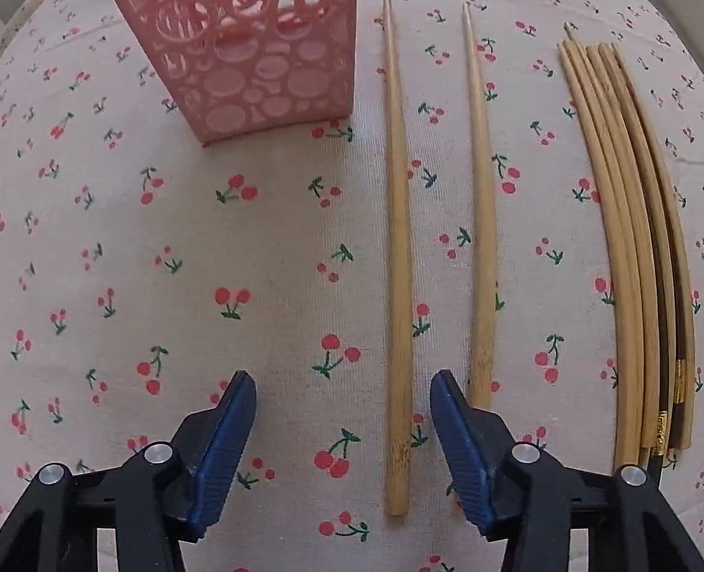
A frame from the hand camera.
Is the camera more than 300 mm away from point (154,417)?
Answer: No
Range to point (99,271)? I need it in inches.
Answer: 4.5 in
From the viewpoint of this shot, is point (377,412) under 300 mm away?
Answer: Yes
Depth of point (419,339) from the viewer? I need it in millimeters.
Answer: 113 mm
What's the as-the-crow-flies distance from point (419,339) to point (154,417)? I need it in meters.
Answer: 0.087 m
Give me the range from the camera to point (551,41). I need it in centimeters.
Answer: 14.4 cm
